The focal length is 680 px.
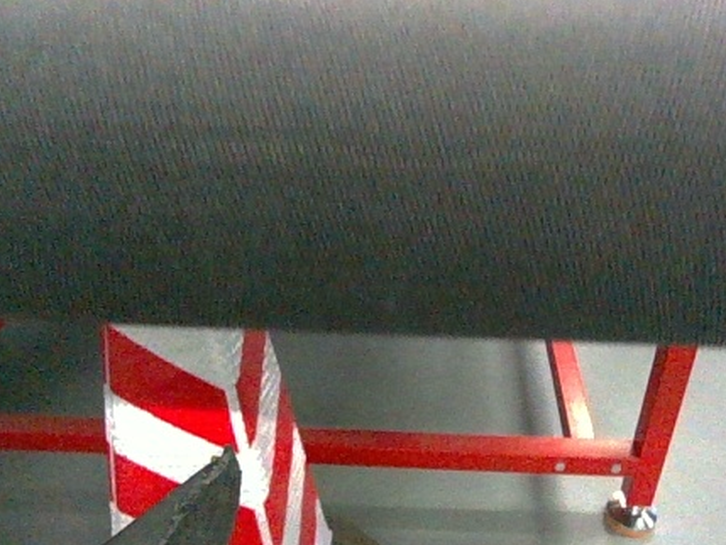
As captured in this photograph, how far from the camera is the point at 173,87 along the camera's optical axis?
14.6cm

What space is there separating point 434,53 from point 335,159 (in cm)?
3.1

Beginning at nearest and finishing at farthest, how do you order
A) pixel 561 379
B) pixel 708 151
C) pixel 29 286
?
1. pixel 708 151
2. pixel 29 286
3. pixel 561 379

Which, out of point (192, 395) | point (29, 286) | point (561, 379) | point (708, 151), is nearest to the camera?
point (708, 151)

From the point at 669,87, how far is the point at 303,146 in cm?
7.5

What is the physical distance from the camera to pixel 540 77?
13.9cm

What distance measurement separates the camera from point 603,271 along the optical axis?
0.137 metres

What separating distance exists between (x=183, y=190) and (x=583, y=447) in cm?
91.7

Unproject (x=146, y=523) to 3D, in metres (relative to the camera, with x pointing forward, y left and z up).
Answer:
(0.081, 0.026, -0.030)

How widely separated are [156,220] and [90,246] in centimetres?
1.6

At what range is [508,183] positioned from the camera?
13.4 cm

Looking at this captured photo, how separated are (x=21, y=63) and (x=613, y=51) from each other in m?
0.124

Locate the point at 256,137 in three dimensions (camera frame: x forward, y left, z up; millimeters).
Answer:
(141, 21, 27)

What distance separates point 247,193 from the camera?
14.1 cm

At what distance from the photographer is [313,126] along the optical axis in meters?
0.140

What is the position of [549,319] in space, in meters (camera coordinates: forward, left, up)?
(0.144, -0.040, -0.010)

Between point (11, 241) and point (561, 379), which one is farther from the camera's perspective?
point (561, 379)

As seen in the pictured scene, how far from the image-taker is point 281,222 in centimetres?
14.1

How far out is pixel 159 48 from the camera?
0.151 metres

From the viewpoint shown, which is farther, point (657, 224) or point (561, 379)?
point (561, 379)

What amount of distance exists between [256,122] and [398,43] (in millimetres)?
34

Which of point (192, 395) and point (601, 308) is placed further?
point (192, 395)

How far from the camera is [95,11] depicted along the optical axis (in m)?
0.159
